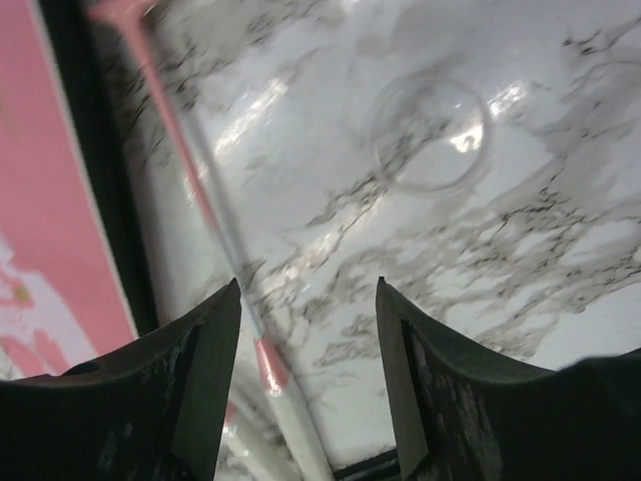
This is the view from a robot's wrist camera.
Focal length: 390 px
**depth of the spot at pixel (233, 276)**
27.4 centimeters.

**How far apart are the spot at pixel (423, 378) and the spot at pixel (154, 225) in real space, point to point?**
22.8 centimeters.

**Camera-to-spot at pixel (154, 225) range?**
26.3 centimeters.

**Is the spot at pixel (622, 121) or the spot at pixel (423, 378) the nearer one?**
The spot at pixel (423, 378).

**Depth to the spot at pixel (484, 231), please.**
23.4 centimeters.

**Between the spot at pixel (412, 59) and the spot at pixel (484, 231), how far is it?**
10.7 centimeters.

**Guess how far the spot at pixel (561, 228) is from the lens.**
22.7 centimeters.

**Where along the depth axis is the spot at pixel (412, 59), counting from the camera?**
19.5 centimeters.

